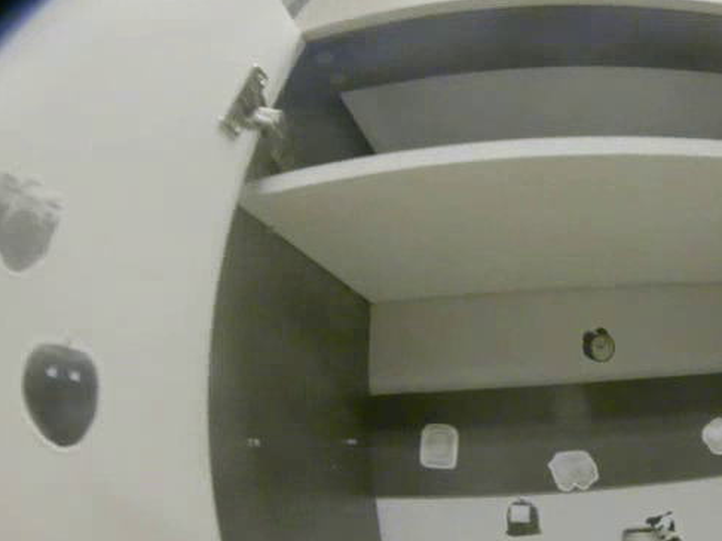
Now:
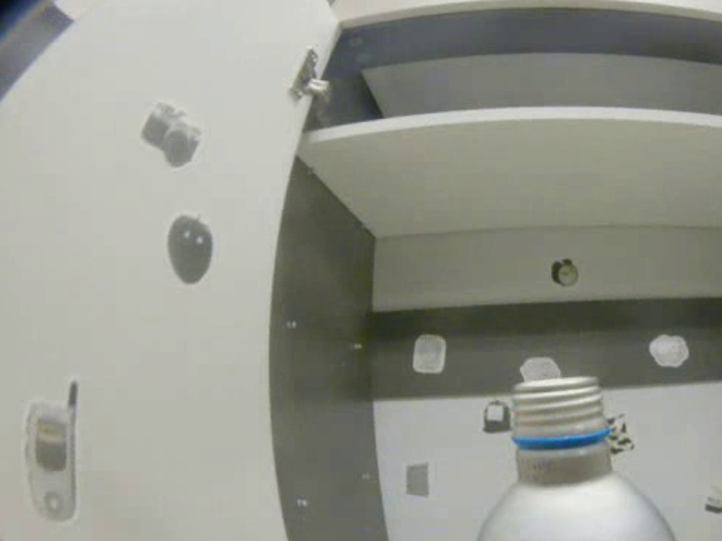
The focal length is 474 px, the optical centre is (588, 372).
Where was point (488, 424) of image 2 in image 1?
[512, 526]
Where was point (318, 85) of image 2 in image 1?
[268, 115]
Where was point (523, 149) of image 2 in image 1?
[546, 195]
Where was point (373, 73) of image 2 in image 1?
[352, 96]
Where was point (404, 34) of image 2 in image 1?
[387, 45]
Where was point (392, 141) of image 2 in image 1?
[371, 188]
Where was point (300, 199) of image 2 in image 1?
[258, 264]
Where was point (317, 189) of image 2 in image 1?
[281, 249]
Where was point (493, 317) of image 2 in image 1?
[515, 401]
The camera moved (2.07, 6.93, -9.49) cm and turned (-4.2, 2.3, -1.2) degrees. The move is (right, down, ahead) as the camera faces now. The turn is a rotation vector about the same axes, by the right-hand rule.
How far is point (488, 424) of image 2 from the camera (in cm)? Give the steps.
In image 1: (512, 526)
Lens distortion: too large to triangulate
Depth by eye ~ 53.2 cm
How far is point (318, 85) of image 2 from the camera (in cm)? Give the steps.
In image 1: (268, 115)
Lens distortion: too large to triangulate
Depth by eye ~ 26.7 cm
